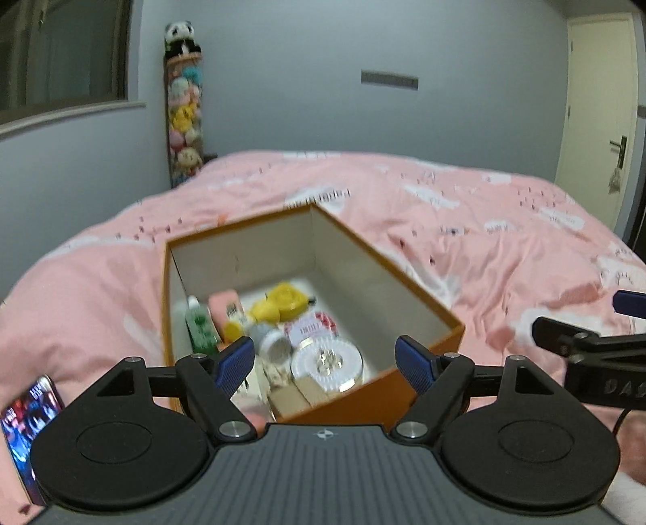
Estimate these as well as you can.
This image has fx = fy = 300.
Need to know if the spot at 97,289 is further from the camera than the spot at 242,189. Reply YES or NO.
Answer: NO
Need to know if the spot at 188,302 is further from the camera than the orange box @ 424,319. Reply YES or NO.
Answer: YES
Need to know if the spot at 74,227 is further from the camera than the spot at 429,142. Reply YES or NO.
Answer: NO
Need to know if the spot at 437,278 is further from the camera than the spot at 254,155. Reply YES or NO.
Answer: NO
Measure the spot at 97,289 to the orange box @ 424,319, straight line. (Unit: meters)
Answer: 0.332 m
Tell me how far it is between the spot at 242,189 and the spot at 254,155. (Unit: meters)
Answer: 0.563 m
